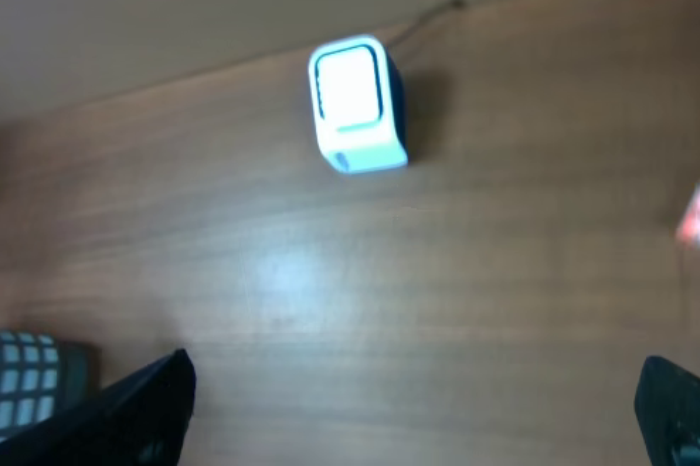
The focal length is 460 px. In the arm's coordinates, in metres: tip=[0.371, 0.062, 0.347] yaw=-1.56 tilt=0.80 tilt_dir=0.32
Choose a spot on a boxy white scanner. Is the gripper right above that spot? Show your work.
Boxy white scanner: pixel (354, 78)
Where the gripper would land: (530, 367)
Gap right in the image ≈ -0.153 m
Gap up in the image ≈ 0.284 m
Image right, in the arm's axes = (cos(yaw), sin(yaw)) = (cos(-1.56), sin(-1.56)) = (0.011, -1.000)
Image up, in the arm's axes = (-sin(yaw), cos(yaw)) = (1.000, 0.011)
Move = gap right × image right + gap up × image up = -0.153 × (0.011, -1.000) + 0.284 × (1.000, 0.011) = (0.282, 0.156) m
New position = tip + move = (0.371, 0.062) + (0.282, 0.156) = (0.653, 0.218) m
Distance to move = √(0.282² + 0.156²) = 0.322 m
Lined up (within 0.02 m)? 0.322 ≥ 0.02, so no
